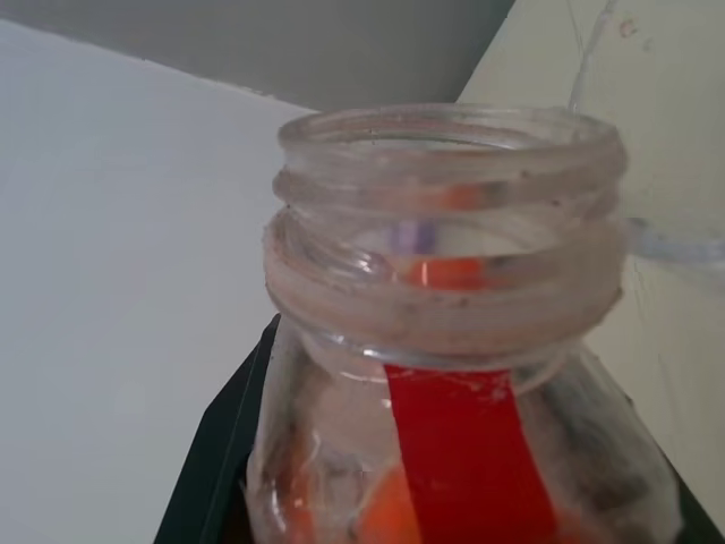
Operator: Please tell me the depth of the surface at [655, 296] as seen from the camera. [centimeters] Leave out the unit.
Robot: 26.4
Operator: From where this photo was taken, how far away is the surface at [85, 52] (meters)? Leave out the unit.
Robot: 0.726
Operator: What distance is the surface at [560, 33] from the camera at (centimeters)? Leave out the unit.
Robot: 43.9
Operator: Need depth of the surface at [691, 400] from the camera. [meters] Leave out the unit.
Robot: 0.230
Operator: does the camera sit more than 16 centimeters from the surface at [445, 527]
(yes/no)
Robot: No.
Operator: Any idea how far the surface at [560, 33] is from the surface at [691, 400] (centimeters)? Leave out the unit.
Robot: 36.9
